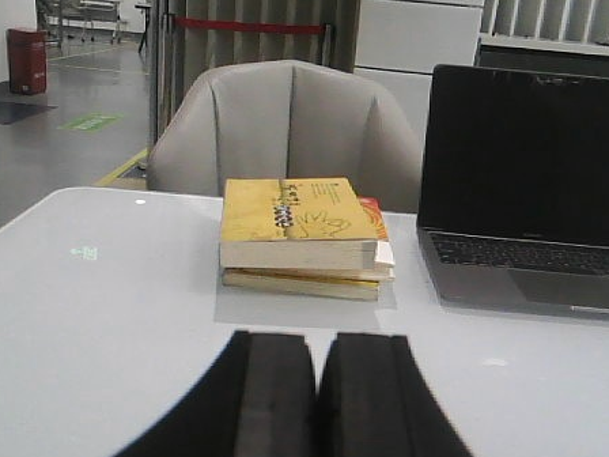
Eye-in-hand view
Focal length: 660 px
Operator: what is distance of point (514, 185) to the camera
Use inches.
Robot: ~32.9 in
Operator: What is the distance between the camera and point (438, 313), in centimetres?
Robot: ~63.4 cm
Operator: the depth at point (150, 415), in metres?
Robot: ~0.453 m
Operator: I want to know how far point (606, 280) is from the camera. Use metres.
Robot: ~0.726 m
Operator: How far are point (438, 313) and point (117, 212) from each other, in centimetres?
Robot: ~43.1 cm
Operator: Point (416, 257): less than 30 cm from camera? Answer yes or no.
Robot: no
